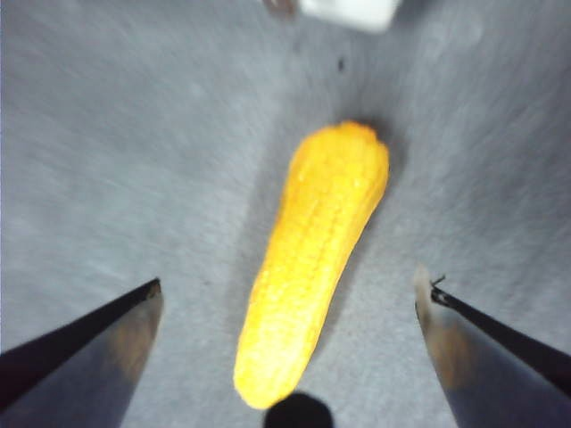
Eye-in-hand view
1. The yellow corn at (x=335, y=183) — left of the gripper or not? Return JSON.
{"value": false}
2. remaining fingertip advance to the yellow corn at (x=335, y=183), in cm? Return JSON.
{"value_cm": 3.8}
